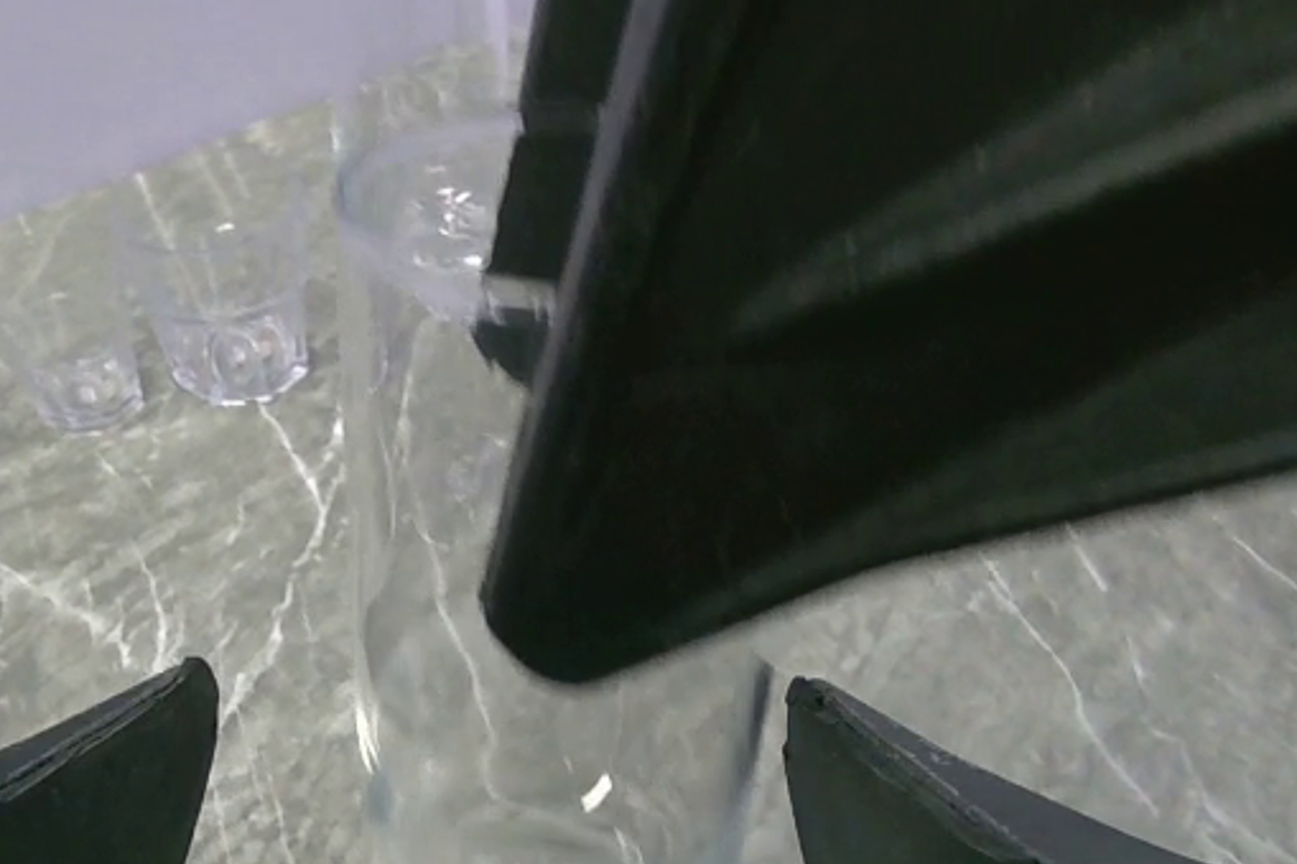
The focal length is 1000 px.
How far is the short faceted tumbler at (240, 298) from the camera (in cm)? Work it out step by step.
Physical size ≈ 8.0 cm
Endpoints: (146, 308), (301, 293)
Size in pixels = √((301 - 146)² + (308 - 293)²) = 156 px
Depth = focal length × physical size / size in pixels = 1000 × 8.0 / 156 = 51.3 cm
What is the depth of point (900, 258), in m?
0.063
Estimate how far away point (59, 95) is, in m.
0.553
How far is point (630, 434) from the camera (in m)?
0.072
